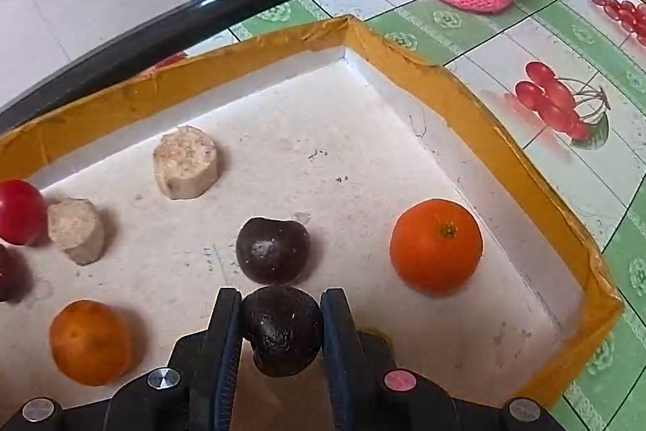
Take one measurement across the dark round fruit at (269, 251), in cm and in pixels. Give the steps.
Actual size ~ 2.7 cm
Edges: (236, 248), (309, 255)
Size in the image = sqrt((309 - 236)**2 + (255 - 248)**2) = 73 px
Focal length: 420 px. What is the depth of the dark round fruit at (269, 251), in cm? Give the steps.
Distance = focal length * actual size / size in the image = 420 * 2.7 / 73 = 15.5 cm
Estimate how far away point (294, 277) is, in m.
0.152
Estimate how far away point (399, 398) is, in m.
0.072
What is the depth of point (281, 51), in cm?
19.6
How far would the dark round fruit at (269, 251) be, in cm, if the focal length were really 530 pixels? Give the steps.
Distance = focal length * actual size / size in the image = 530 * 2.7 / 73 = 19.6 cm
